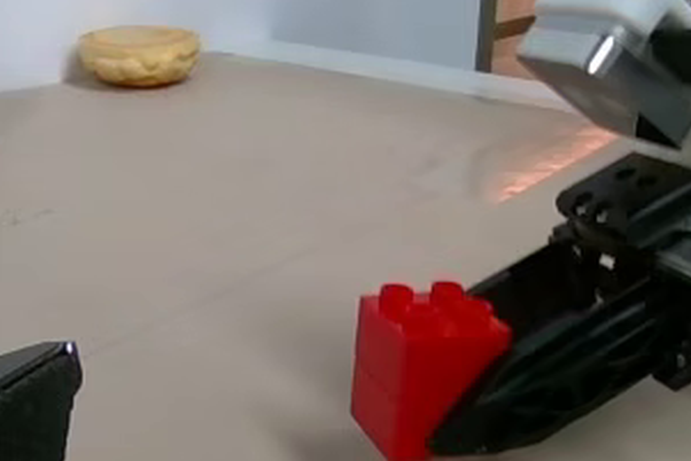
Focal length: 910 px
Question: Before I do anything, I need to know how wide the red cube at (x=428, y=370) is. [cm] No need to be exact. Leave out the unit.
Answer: 4

